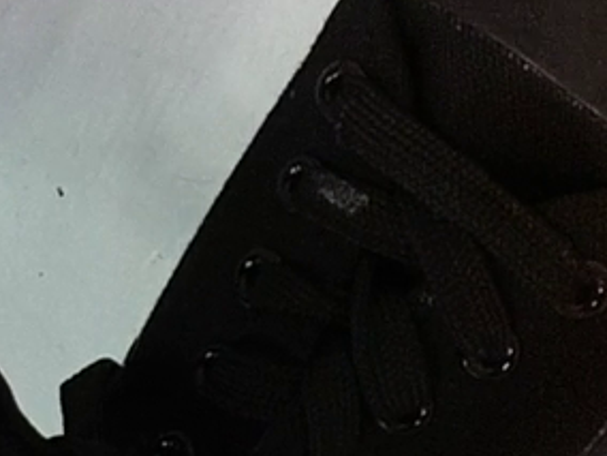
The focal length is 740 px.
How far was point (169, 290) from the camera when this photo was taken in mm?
133

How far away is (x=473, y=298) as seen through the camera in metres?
0.103

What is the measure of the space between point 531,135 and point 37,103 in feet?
0.495

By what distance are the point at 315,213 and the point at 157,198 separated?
80mm

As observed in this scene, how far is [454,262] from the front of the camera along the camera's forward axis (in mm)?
103

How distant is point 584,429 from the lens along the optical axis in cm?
10.7

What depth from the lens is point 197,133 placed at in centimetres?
17.8

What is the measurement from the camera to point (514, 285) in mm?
103

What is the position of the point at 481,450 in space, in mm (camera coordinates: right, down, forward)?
(29, 34, 111)

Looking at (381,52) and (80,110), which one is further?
(80,110)

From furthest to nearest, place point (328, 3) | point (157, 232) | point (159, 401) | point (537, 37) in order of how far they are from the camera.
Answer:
point (157, 232), point (328, 3), point (159, 401), point (537, 37)

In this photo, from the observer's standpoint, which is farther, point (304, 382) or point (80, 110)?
point (80, 110)

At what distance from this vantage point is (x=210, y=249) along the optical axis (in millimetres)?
128

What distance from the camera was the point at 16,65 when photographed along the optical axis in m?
0.207

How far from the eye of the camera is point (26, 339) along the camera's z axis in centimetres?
20.4

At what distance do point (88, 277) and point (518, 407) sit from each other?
0.126 m

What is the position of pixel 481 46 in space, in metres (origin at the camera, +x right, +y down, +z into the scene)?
(0.026, -0.026, 0.101)

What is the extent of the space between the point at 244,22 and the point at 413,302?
0.094 meters

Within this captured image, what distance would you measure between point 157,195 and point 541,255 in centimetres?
11.0

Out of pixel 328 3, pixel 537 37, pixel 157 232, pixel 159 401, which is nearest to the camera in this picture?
pixel 537 37

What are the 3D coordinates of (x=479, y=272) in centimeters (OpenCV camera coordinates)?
(2.5, 0.6, 10.2)

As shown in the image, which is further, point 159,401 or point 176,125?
point 176,125
